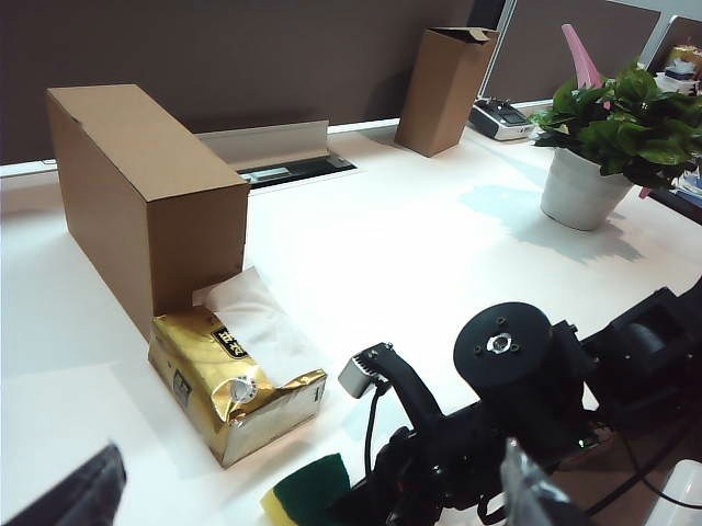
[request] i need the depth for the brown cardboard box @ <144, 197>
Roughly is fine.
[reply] 384 millimetres.
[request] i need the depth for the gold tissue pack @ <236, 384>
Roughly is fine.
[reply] 400 millimetres.
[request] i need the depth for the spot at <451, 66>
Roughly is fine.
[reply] 978 millimetres.
